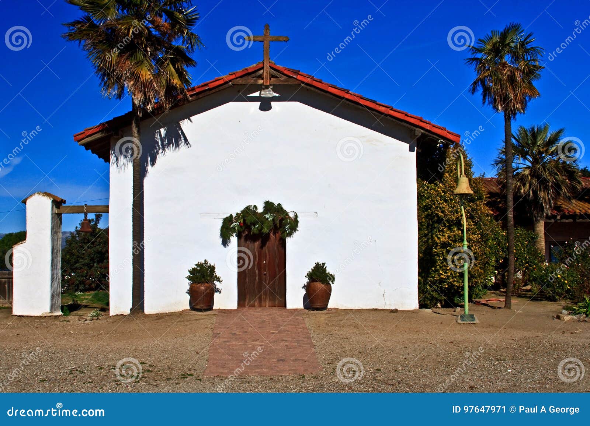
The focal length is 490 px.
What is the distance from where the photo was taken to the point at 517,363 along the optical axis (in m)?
8.08

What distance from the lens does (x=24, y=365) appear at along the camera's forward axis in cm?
820

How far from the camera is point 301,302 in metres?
12.8

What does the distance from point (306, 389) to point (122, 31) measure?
8.60m

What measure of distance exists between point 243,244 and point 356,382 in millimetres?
6393

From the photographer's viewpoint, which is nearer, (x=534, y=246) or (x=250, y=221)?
(x=250, y=221)

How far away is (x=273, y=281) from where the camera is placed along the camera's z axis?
1292 cm

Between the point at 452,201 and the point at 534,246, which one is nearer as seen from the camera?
the point at 452,201

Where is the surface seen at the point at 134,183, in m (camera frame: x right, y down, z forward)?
(-3.97, -0.72, 12.12)

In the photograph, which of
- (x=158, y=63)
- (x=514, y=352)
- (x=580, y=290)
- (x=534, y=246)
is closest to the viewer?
(x=514, y=352)

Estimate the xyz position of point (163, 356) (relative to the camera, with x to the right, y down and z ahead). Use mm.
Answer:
(-2322, 2534, 8609)

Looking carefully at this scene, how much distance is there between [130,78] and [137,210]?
3.24 meters

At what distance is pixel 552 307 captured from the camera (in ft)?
45.5

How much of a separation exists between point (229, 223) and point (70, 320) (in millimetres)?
4613

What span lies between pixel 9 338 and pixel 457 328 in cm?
970

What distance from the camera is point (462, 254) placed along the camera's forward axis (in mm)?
13188

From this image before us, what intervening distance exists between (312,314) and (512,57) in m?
8.51

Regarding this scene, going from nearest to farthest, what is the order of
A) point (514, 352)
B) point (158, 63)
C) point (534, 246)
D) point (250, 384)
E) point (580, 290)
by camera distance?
point (250, 384), point (514, 352), point (158, 63), point (580, 290), point (534, 246)

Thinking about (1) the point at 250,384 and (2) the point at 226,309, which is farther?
(2) the point at 226,309

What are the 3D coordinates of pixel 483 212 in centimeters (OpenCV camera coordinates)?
(603, -1, 1559)

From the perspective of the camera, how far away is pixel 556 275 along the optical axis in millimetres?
14945

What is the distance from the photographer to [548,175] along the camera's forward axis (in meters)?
19.1

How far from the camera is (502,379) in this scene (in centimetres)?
723
